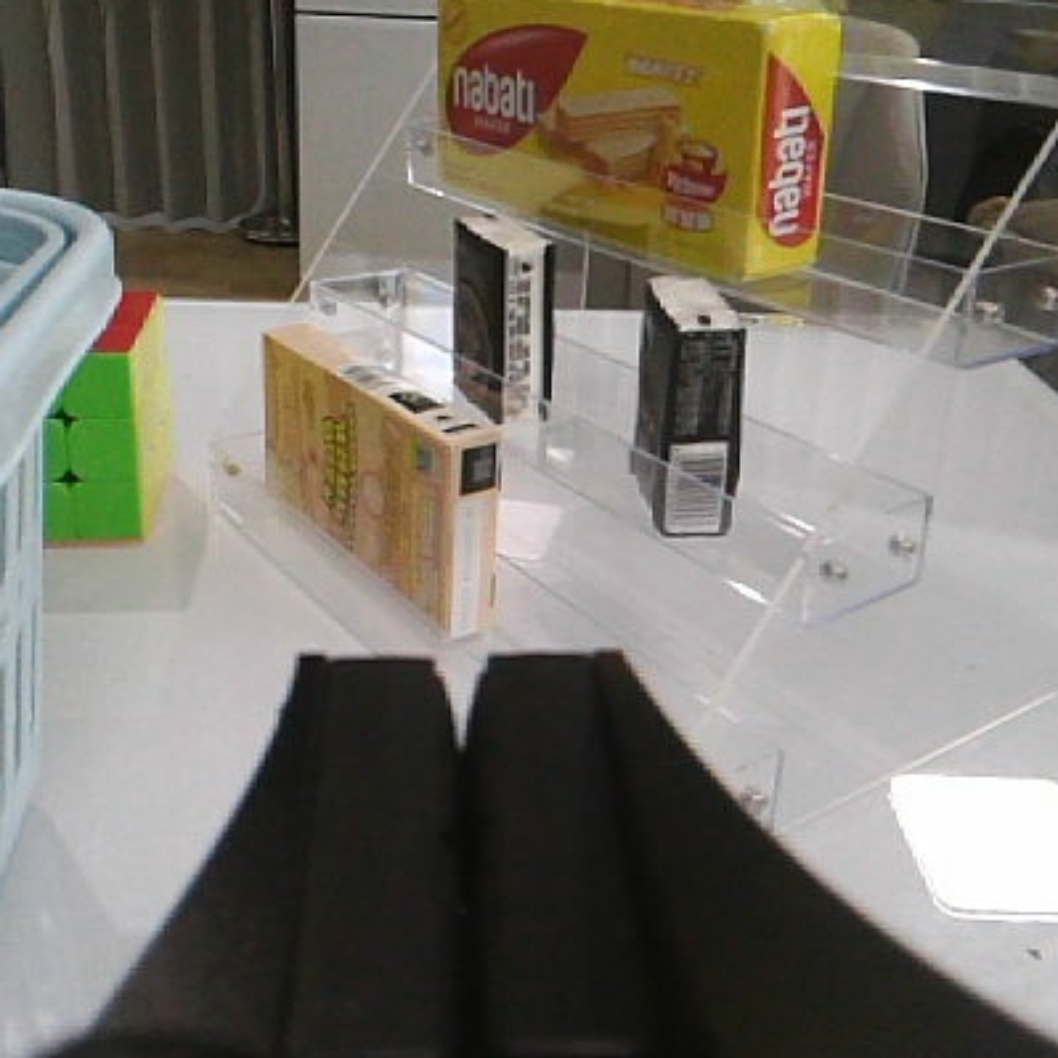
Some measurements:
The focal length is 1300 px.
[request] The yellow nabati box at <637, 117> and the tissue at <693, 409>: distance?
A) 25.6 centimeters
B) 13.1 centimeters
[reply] B
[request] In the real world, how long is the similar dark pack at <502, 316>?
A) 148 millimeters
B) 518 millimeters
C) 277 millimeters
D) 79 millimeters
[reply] D
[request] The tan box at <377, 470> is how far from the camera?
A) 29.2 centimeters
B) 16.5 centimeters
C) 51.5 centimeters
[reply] C
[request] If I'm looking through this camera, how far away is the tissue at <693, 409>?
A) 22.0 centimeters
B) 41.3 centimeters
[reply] B
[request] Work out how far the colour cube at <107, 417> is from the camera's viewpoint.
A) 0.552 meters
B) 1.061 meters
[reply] A
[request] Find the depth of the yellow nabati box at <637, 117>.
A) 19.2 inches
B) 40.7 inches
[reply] A
